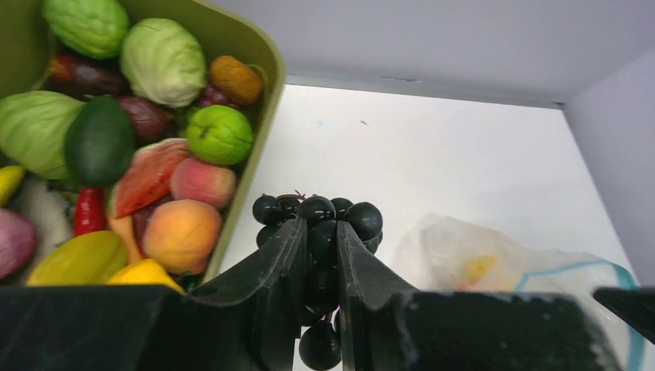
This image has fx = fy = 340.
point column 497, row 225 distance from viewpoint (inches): 24.6
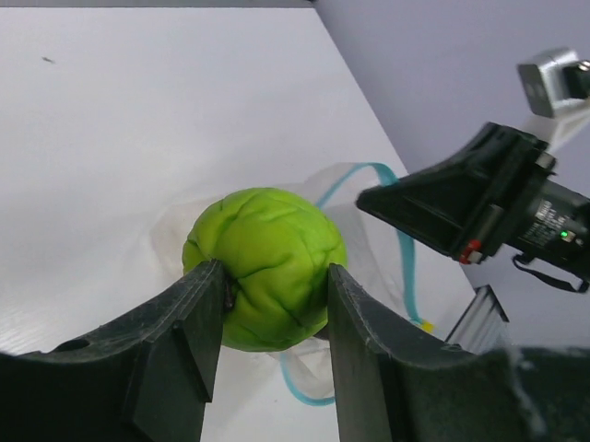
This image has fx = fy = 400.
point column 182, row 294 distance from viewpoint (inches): 4.2
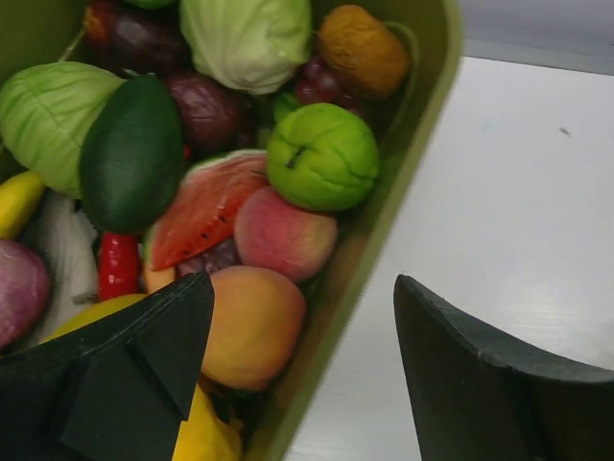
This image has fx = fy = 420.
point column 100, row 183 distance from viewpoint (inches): 9.3
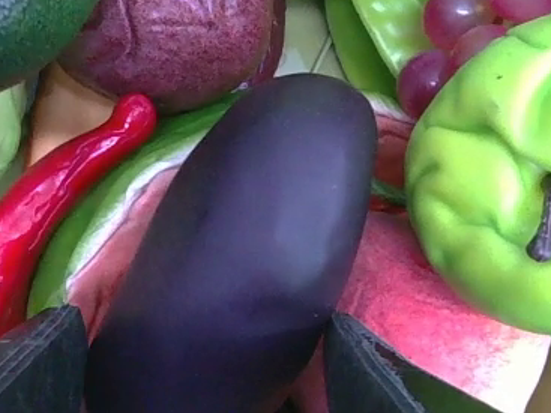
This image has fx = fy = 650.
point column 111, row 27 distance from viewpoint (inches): 5.8
